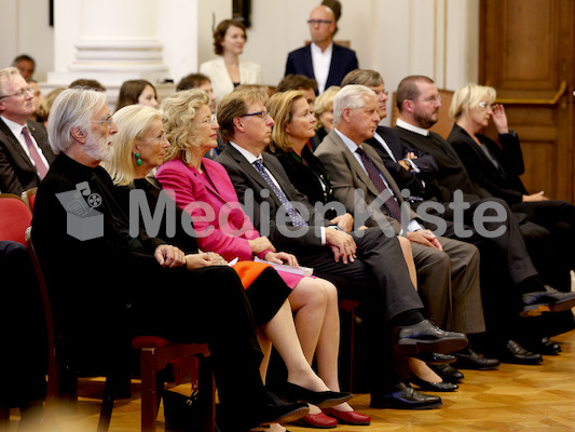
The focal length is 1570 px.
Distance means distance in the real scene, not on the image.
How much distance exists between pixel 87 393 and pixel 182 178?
3.83ft

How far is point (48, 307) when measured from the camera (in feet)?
16.9

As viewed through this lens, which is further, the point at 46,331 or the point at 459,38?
the point at 459,38

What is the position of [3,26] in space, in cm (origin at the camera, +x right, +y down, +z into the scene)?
(-287, -192, 1589)

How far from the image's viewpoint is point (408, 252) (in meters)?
6.92

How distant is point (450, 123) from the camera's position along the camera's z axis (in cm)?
1246

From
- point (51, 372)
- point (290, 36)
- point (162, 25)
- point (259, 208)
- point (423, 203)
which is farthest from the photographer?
point (290, 36)

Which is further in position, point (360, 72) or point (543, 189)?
point (543, 189)

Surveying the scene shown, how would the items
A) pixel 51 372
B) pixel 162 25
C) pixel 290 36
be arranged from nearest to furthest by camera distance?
pixel 51 372 → pixel 162 25 → pixel 290 36

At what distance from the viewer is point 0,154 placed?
739cm

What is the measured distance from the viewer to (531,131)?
13.7 meters

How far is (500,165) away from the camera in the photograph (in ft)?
32.3

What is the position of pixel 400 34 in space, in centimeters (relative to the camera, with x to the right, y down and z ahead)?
(96, -154, 1329)

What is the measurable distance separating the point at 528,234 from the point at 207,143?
327cm

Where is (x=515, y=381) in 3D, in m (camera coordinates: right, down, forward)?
(1.06, 0.77, 7.33)

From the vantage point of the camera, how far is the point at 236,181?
6620mm

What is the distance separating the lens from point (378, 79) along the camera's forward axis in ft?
28.6

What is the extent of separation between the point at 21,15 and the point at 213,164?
10136mm

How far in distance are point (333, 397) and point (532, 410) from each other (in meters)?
1.22

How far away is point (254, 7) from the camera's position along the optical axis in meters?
14.6

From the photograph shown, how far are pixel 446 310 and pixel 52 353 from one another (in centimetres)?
248

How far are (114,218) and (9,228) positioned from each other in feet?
2.25

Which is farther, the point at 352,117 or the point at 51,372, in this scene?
the point at 352,117
